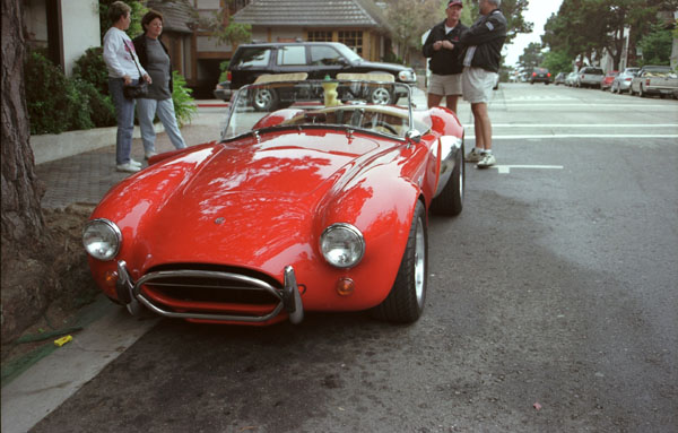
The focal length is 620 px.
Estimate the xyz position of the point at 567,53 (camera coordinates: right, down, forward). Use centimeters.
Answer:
(2386, -1697, 6419)

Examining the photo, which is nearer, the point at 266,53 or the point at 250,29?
the point at 266,53

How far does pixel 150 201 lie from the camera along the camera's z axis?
3236 millimetres

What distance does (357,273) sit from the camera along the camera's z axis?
2.74 metres

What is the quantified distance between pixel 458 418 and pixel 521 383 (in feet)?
1.33

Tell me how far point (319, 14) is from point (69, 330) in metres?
28.4

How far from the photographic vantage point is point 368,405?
242 centimetres

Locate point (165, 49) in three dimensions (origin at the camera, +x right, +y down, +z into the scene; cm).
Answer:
(-212, -204, 752)

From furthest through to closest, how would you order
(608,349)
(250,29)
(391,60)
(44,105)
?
(391,60), (250,29), (44,105), (608,349)

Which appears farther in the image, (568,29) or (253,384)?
(568,29)

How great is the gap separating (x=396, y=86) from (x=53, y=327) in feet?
9.27

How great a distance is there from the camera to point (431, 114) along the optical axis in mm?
5168

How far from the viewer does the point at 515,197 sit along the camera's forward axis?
240 inches

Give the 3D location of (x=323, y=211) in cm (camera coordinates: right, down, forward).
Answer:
(-7, -2, 295)

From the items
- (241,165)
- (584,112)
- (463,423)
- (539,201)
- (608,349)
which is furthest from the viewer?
(584,112)

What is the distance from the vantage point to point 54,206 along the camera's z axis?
5.20 m

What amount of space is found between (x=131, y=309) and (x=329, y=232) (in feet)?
3.28

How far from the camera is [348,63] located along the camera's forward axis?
1548cm

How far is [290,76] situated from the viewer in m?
4.70

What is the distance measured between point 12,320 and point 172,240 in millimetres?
907

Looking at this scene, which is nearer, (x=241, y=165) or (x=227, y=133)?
(x=241, y=165)

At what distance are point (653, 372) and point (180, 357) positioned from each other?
82.3 inches

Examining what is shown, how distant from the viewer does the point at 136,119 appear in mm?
10266
